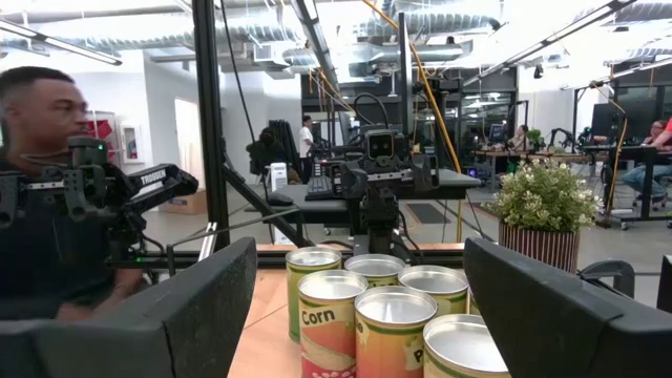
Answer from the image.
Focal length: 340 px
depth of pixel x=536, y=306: 3.0 in
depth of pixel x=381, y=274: 14.1 in
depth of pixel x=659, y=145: 132.8 in
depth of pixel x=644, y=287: 91.0 in
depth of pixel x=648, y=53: 163.6 in
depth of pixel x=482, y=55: 182.0 in
